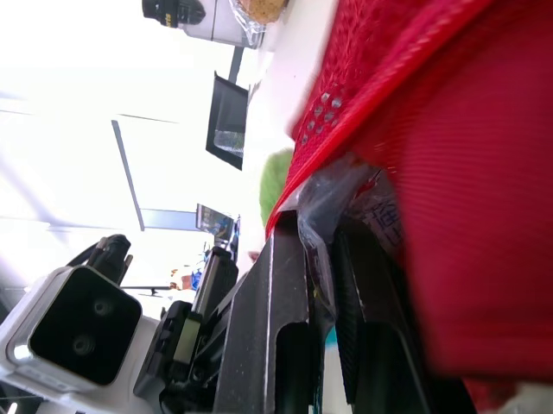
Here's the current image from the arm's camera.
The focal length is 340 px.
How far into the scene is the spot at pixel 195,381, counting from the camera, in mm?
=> The depth is 131 mm.
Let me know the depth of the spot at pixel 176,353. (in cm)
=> The depth is 13.5 cm.
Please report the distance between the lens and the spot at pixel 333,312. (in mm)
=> Looks like 67 mm.
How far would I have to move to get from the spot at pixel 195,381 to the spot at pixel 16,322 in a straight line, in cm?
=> My estimate is 7.3 cm.
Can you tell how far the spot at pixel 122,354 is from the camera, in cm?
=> It's 14.4 cm away.
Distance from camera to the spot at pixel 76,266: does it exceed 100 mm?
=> yes
